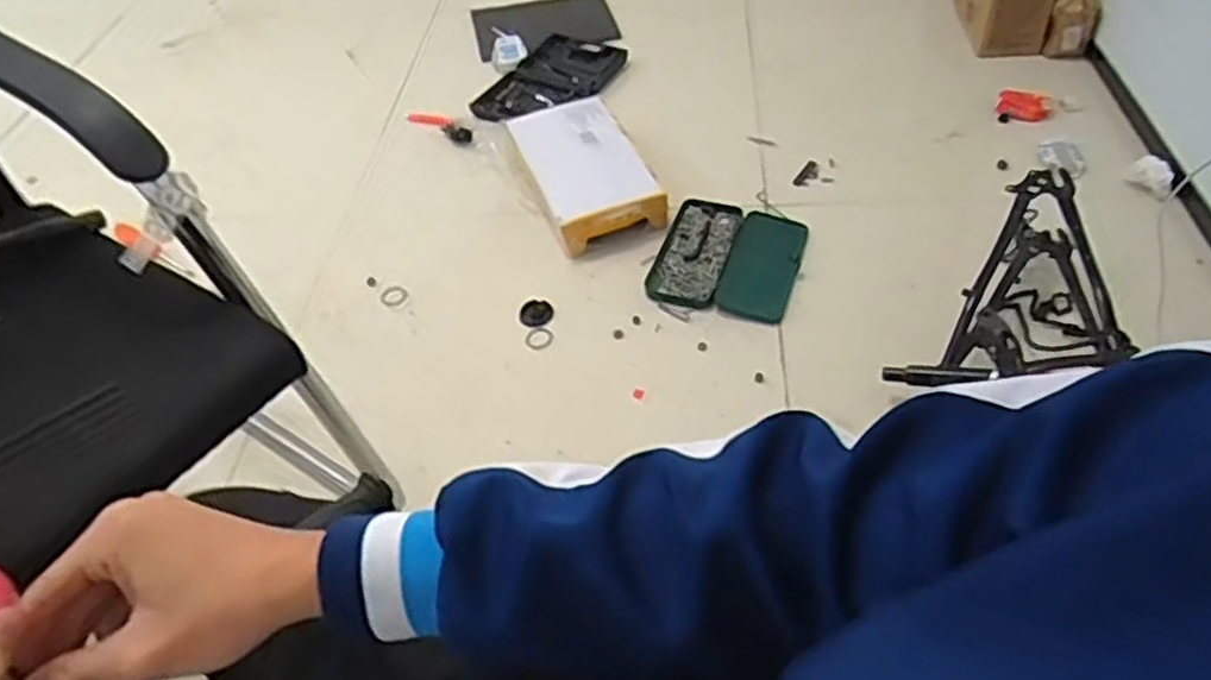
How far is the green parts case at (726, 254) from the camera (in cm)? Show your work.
Edge pixels: (660, 248), (797, 277)
Physical size ≈ 25.2 cm
Apparent size = sqrt((797 - 660)^2 + (277 - 248)^2) = 140 px
Focal length ≈ 830 px
Distance = focal length * physical size / apparent size = 830 * 25.2 / 140 = 149.4 cm
